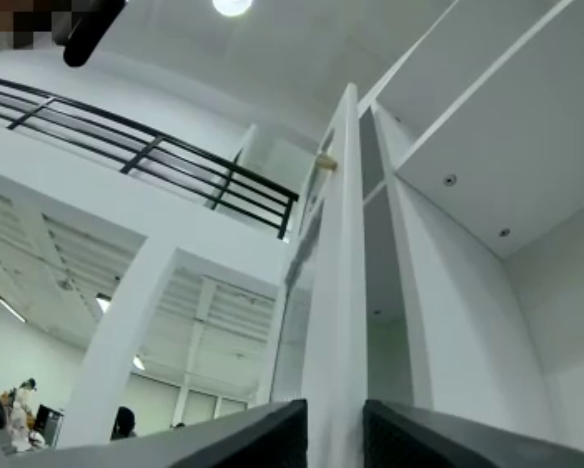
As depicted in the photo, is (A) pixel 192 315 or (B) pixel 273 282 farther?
(A) pixel 192 315

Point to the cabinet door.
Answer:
[336, 250]

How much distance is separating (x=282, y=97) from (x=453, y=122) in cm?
447.1

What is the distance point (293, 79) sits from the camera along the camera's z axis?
159.92 inches

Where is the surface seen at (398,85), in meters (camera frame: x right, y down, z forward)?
(0.199, -0.302, 0.452)

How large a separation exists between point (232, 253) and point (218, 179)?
1160 millimetres

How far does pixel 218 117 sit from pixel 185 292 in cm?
288.2

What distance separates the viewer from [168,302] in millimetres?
2619

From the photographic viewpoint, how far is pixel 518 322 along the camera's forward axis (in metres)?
0.22

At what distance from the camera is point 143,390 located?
4.95 meters

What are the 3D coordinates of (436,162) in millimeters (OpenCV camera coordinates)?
(149, -81, 241)

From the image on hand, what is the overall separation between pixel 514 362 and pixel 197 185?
9.093 ft

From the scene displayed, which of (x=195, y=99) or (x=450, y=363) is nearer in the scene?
(x=450, y=363)

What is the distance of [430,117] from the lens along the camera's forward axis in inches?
18.62

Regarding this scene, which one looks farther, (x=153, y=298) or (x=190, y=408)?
(x=190, y=408)

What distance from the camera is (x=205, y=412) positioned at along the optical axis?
5.37m

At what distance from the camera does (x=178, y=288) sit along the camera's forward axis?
7.845 ft

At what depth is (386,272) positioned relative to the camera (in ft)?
1.26
